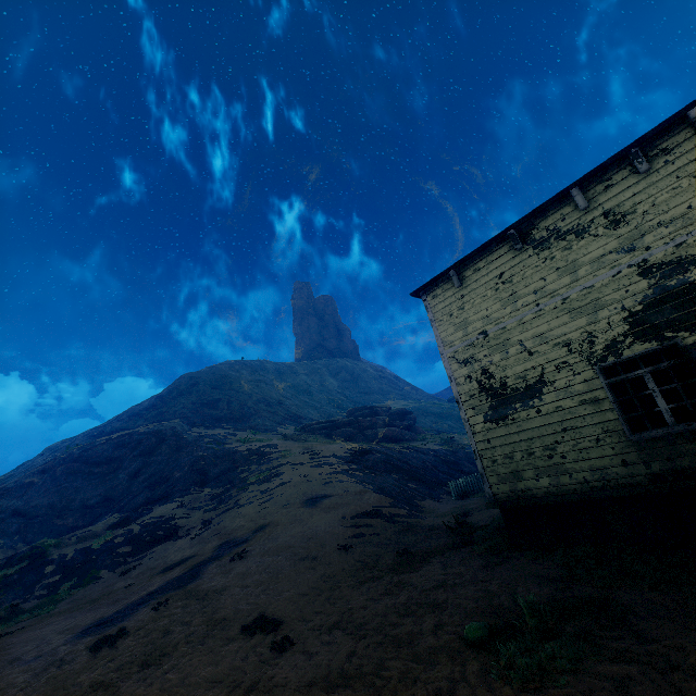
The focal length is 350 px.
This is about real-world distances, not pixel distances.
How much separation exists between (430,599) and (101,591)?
1376 centimetres

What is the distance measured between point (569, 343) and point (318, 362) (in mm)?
70407

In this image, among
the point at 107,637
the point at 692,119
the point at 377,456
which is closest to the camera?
the point at 692,119

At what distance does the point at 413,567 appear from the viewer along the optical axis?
8641mm

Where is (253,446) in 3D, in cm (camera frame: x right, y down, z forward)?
(-726, 759, 2684)

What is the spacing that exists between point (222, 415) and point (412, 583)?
118ft

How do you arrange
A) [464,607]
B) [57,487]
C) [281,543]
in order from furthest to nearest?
[57,487] > [281,543] > [464,607]

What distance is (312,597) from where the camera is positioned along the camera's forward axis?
7.71 metres

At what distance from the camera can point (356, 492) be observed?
16.2 meters

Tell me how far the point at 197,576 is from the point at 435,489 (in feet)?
45.8

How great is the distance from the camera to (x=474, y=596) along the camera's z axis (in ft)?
19.9

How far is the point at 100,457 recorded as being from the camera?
91.5ft

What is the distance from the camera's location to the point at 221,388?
45.5 m

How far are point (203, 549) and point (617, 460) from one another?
13.9 meters

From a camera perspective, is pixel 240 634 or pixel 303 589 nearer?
pixel 240 634

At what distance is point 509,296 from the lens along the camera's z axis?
342 inches

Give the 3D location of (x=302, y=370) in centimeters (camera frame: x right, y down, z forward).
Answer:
(-907, 448, 6994)

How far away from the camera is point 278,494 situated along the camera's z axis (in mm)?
17438

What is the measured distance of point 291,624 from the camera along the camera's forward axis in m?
6.55

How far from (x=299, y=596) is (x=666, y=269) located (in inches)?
397

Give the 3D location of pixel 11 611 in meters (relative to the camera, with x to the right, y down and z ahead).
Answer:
(-12.55, 9.83, 12.98)

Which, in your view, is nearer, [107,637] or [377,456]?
[107,637]

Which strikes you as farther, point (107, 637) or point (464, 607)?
point (107, 637)
